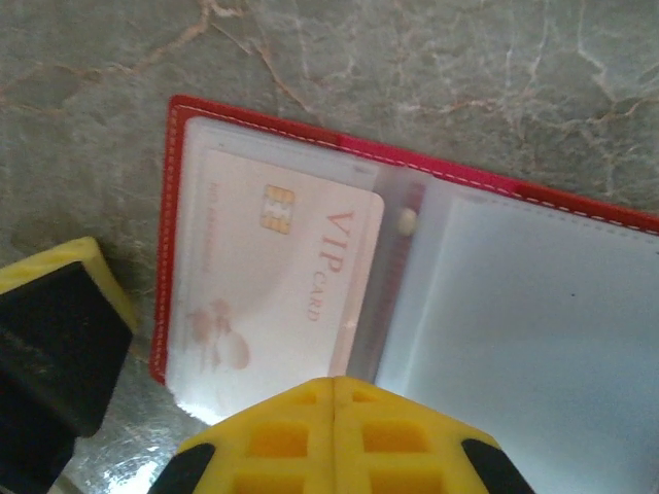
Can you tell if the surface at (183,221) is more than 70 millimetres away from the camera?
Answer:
yes
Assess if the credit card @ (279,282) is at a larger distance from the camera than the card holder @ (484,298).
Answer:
yes
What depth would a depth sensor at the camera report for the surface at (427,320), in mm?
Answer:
~102 millimetres
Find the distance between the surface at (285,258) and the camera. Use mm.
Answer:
~114 millimetres
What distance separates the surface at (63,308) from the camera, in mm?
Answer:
~121 millimetres
